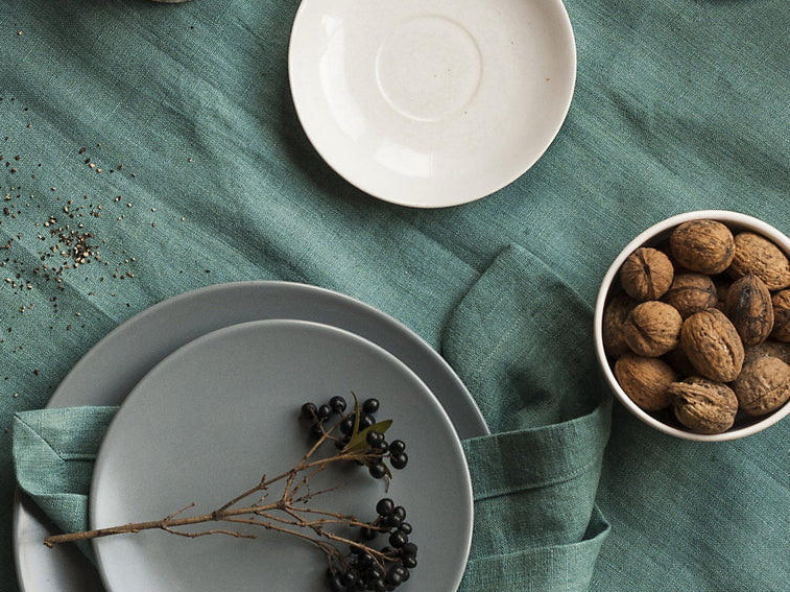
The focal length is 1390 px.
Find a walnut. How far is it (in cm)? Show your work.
Position in the image: (713, 345)
Opposite edges: (694, 313), (732, 378)
Apparent span = √((732 - 694)² + (378 - 313)²) = 75 px
Real span ≈ 3.7 cm
Depth = focal length · real span / apparent span = 1390 · 3.7 / 75 = 68.6 cm
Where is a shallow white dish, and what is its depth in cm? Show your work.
Position in the image: (432, 63)
Opposite edges: (292, 31), (570, 96)
Apparent span = √((570 - 292)² + (96 - 31)²) = 285 px
Real span ≈ 15.6 cm
Depth = focal length · real span / apparent span = 1390 · 15.6 / 285 = 76.1 cm
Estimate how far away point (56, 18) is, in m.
0.761
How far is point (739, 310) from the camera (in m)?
0.691
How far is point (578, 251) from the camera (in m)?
0.765
